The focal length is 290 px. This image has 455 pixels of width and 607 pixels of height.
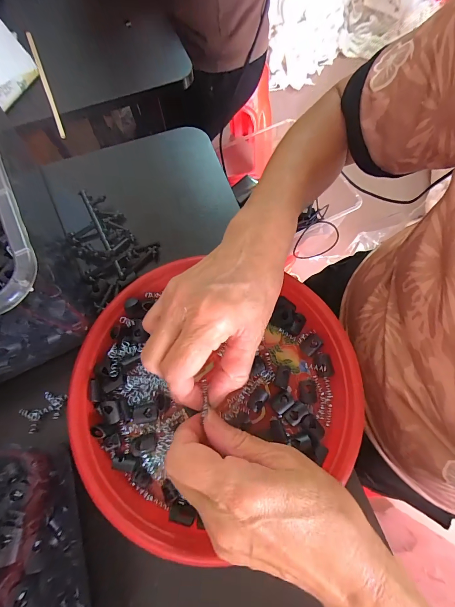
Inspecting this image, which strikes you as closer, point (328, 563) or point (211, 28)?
point (328, 563)

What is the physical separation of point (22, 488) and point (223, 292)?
18.6 cm

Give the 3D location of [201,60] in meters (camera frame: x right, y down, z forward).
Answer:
(-0.057, -0.524, 0.626)

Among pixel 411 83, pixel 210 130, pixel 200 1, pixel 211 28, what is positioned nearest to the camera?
pixel 411 83

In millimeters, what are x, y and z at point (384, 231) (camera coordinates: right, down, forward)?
(609, -280, 1129)

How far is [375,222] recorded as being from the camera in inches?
44.27

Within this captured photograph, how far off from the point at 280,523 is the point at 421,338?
0.620 feet

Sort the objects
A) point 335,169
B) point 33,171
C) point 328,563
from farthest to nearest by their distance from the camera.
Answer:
point 33,171, point 335,169, point 328,563

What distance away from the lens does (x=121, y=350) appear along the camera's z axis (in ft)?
0.871

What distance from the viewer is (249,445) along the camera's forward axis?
18.2cm

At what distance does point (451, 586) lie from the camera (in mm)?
533

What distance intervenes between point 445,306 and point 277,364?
14.1 cm

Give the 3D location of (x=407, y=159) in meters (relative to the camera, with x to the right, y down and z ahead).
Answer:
(0.156, -0.125, 0.253)

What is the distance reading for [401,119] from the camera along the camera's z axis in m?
0.234

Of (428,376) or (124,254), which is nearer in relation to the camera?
(428,376)

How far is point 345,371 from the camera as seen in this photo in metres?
0.251

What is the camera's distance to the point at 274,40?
1373 millimetres

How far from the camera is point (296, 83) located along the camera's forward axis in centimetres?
150.7

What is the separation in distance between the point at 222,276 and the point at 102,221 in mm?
206

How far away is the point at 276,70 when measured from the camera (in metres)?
1.456

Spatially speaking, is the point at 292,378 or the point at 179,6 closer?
the point at 292,378

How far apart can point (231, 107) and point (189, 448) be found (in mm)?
820

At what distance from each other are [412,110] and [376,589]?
1.028 feet
